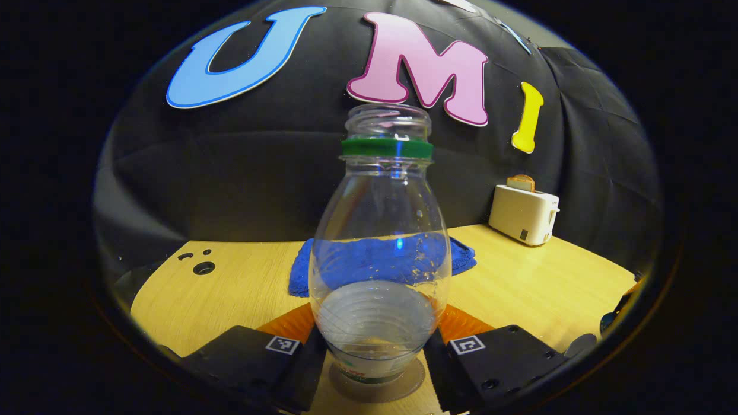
Question: Which sits in front relative to the camera, the point at (281, 93) or the point at (244, 214)? Answer in a sentence.
Answer: Between the point at (281, 93) and the point at (244, 214), the lens is nearest to the point at (281, 93).

Question: Now find how far the point at (244, 214) is from the point at (366, 144). Use metres. Answer in a sentence.
Answer: The Euclidean distance from the point at (366, 144) to the point at (244, 214) measures 0.397 meters.

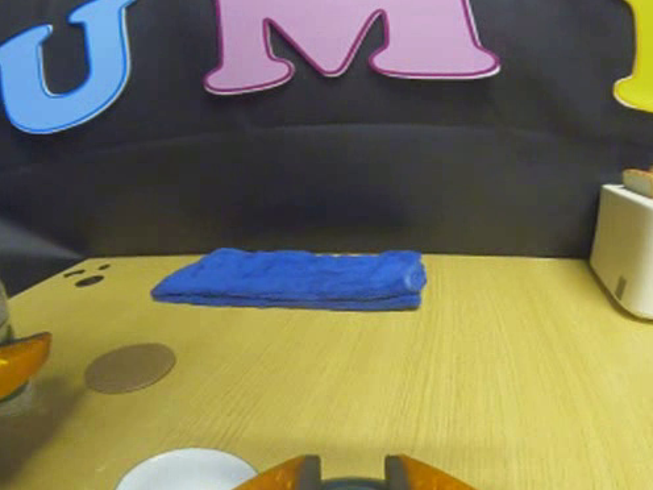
Question: Which sits in front relative to the camera, the folded blue towel at (296, 278) or the wooden table at (558, 419)? Answer in a sentence.
Answer: Between the folded blue towel at (296, 278) and the wooden table at (558, 419), the lens is nearest to the wooden table.

Question: Now find how far the round brown coaster at (129, 368) is from the folded blue towel at (296, 278). Use metres. Answer in a sentence.
Answer: The Euclidean distance from the folded blue towel at (296, 278) to the round brown coaster at (129, 368) measures 0.250 meters.

